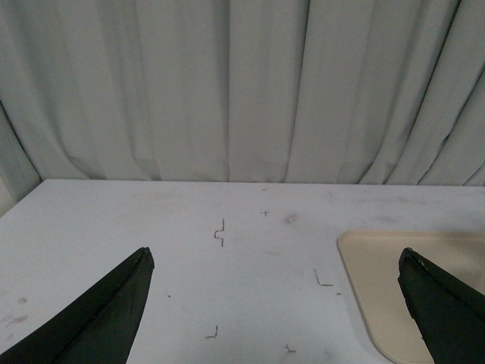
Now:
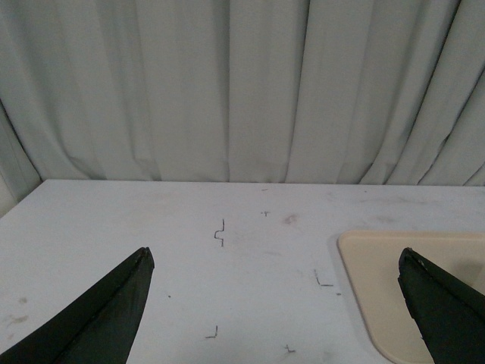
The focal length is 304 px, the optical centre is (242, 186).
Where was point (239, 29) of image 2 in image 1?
[238, 29]
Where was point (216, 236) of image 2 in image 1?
[216, 236]
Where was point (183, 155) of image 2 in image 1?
[183, 155]
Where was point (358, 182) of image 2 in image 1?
[358, 182]
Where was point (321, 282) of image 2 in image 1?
[321, 282]
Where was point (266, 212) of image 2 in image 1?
[266, 212]
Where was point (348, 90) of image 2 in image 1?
[348, 90]
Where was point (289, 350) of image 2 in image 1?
[289, 350]
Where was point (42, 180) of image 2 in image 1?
[41, 179]
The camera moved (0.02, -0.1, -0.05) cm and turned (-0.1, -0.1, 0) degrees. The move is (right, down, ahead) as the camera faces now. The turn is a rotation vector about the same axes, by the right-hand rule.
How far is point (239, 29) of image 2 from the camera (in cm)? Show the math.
Same point in image 1: (238, 29)
Lens distortion: small
Corrected for the turn = (238, 29) rotated by (0.1, 0.1, 0) degrees = (239, 28)
Disparity in y = 28 - 29 = -1 px, too small to triangulate
Depth by eye: about 45.8 cm
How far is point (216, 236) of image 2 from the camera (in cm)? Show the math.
Same point in image 1: (216, 236)
Lens distortion: small
Corrected for the turn = (216, 236) rotated by (0.1, 0.1, 0) degrees = (217, 235)
Disparity in x = 217 - 216 = 1 px, too small to triangulate
Depth by eye: about 50.1 cm
